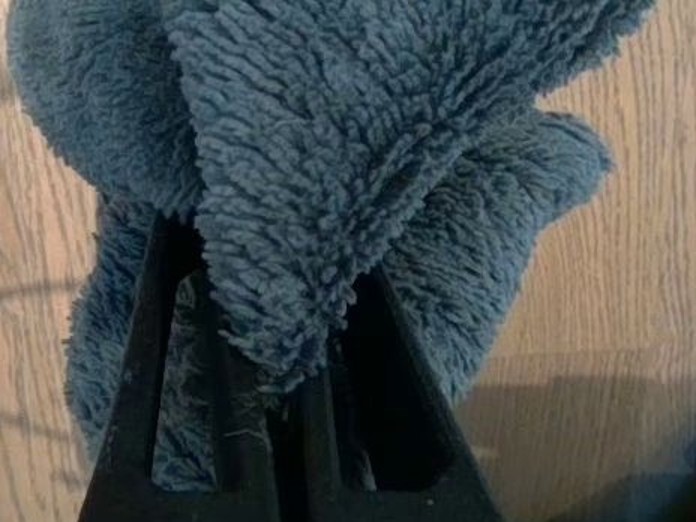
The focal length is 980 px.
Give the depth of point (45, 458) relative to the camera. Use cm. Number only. 55.1
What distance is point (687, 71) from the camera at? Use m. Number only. 0.507
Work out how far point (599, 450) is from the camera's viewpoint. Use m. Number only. 0.601
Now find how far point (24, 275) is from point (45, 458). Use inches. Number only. 4.7
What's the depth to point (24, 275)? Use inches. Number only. 19.7
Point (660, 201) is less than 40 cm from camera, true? No
